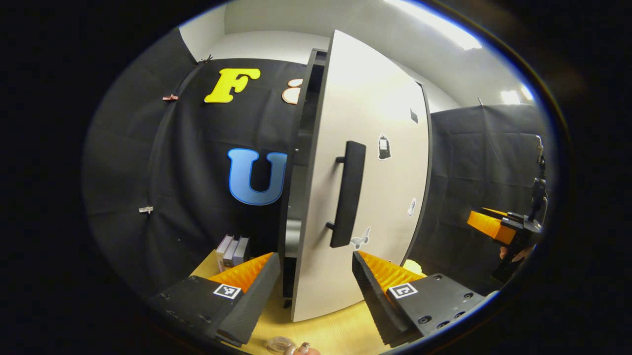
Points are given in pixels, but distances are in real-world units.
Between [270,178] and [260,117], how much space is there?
36.5cm

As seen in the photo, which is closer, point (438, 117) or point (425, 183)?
point (425, 183)

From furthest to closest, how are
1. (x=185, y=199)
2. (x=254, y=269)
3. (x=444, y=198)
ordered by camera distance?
(x=444, y=198) → (x=185, y=199) → (x=254, y=269)

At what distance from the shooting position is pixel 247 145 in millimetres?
720

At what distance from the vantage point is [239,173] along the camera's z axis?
0.715 metres

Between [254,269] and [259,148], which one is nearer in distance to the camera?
[254,269]

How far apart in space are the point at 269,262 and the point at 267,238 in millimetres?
718

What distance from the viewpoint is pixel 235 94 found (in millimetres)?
683

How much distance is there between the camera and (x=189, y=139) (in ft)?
2.057

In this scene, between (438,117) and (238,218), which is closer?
(238,218)

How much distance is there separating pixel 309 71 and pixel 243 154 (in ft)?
1.840

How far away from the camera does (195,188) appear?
65.0 cm

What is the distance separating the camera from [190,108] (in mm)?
609

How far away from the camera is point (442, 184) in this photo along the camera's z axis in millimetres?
867

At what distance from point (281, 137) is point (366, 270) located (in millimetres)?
764

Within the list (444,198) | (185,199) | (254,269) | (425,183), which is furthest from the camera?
(444,198)

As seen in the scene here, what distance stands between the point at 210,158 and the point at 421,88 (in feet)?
3.152

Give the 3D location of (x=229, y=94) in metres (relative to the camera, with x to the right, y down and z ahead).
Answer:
(-0.474, -0.541, 0.671)

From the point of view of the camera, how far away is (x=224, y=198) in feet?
2.289

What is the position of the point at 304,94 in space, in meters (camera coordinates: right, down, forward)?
(-0.022, -0.211, 0.301)

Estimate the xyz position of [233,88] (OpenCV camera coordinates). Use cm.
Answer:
(-46.3, -58.9, 67.8)

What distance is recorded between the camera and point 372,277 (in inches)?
3.65

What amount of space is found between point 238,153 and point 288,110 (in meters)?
0.366
